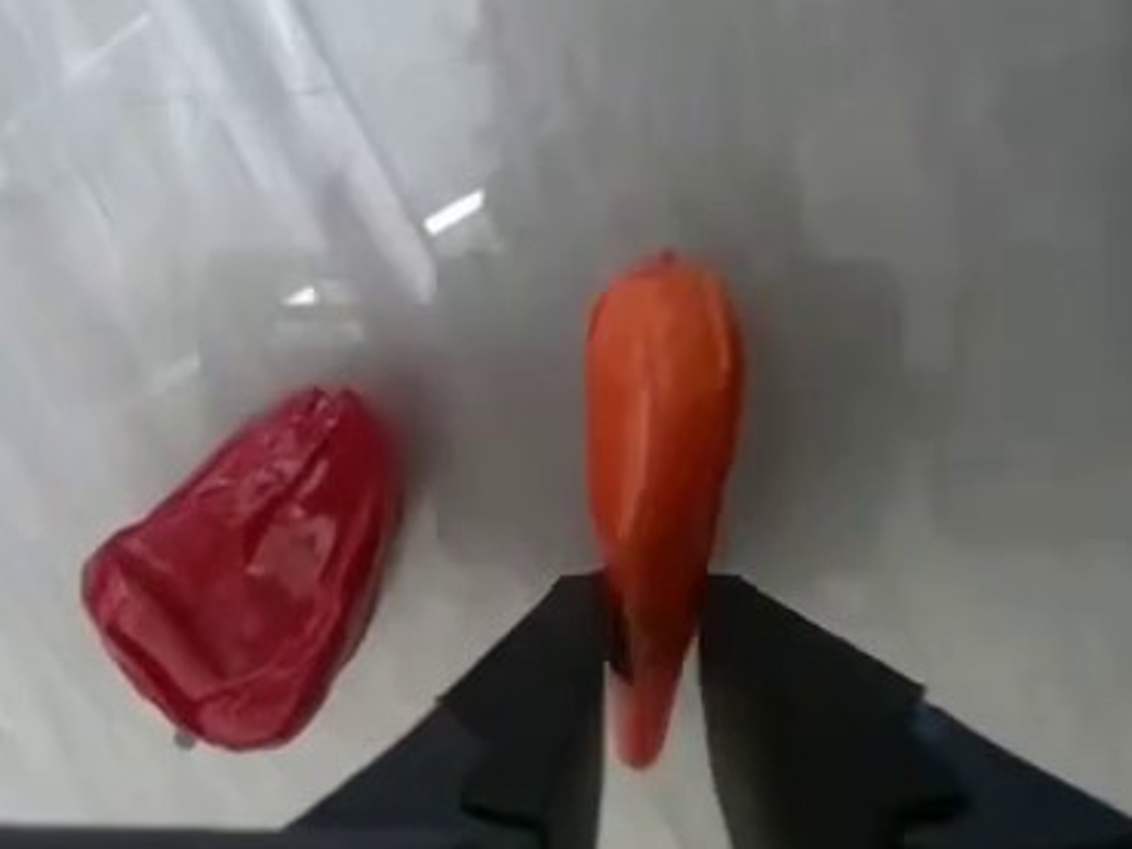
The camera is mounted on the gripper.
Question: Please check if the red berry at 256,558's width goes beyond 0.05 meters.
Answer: no

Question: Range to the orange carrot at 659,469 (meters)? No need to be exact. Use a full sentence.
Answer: The orange carrot at 659,469 has a depth from the camera of 0.10 meters.

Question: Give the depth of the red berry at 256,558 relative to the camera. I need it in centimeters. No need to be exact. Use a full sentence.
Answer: The red berry at 256,558 is at a depth of 10 centimeters.

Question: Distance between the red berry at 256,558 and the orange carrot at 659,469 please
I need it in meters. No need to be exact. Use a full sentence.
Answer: The direct distance between the red berry at 256,558 and the orange carrot at 659,469 works out to 0.04 meters.

